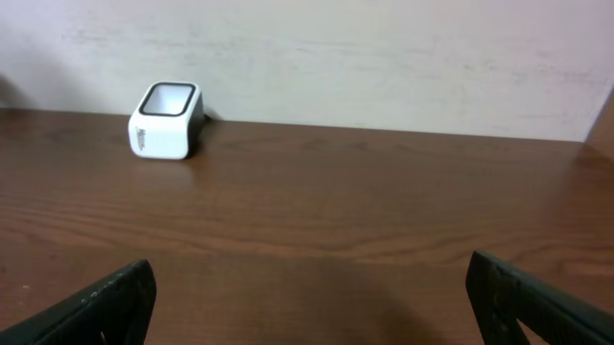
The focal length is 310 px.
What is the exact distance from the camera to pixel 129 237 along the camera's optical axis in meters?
0.332

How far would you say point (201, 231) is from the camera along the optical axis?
1.127 ft

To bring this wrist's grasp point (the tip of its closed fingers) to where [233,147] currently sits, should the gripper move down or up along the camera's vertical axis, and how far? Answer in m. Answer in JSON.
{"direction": "up", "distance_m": 0.075}

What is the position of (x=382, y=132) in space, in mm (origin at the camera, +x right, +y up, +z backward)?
(148, 73, -591)

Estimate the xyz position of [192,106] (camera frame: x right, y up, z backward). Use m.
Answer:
(-0.169, 0.097, -0.470)

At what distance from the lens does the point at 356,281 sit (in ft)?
0.967

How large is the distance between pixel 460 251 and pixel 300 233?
0.175 meters

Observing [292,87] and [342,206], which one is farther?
[292,87]

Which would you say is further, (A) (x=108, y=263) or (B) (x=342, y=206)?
(B) (x=342, y=206)

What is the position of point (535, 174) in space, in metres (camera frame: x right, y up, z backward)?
(0.362, -0.006, -0.482)

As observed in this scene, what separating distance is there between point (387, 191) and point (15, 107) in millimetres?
727

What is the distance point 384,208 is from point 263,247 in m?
0.162

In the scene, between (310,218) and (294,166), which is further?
(294,166)

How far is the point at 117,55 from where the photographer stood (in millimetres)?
553

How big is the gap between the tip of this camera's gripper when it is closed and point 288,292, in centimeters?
20.1

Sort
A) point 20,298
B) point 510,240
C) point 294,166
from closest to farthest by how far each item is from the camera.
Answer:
point 20,298 < point 510,240 < point 294,166

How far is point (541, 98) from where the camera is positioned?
0.563 metres

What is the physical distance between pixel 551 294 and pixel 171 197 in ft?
1.292

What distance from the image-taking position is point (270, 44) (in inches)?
21.08

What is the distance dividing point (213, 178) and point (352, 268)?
0.760 ft

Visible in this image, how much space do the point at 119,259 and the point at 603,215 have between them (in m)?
0.582

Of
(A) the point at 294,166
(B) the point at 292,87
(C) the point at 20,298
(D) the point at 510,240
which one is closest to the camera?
(C) the point at 20,298

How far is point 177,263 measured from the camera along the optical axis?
305 millimetres

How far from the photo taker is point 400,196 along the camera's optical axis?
41.5 cm

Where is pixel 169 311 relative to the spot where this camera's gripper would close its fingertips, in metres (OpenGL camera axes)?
(-0.113, -0.084, -0.165)

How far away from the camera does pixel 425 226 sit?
0.367 m

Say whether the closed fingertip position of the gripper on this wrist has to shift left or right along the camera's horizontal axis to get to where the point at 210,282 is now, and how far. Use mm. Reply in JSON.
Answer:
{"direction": "left", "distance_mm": 86}
